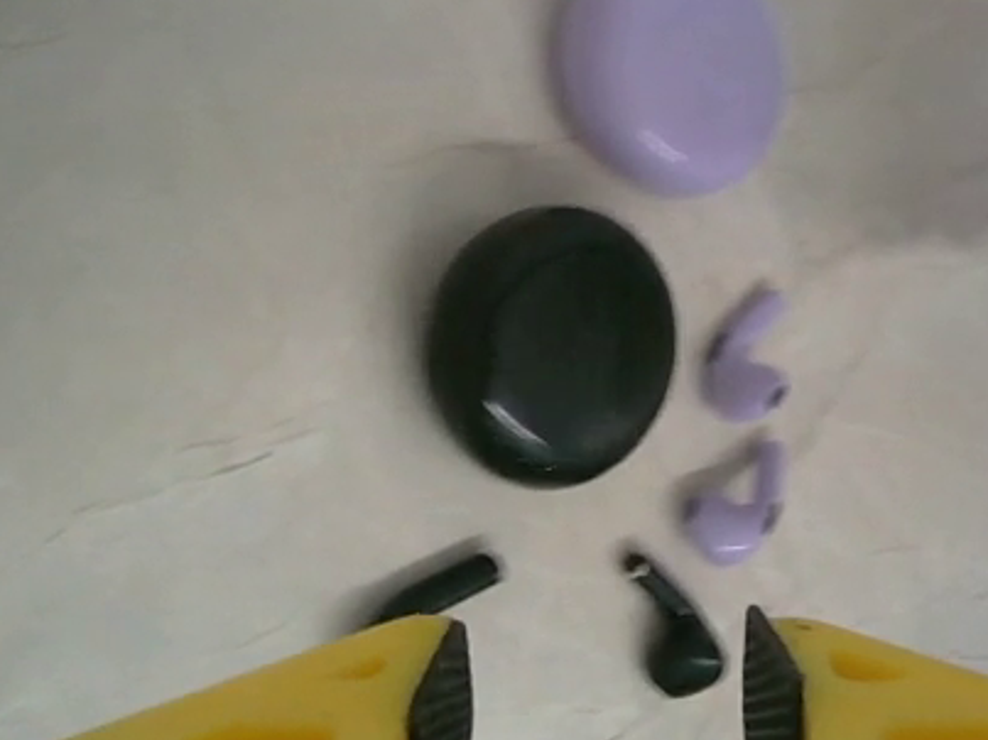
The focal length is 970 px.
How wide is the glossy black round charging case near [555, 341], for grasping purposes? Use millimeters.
It measures about 47 millimeters.
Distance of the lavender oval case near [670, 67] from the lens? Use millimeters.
Close to 175 millimeters.
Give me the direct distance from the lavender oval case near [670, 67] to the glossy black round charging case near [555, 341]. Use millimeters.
~55 millimeters
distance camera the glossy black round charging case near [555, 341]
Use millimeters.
160 millimeters.
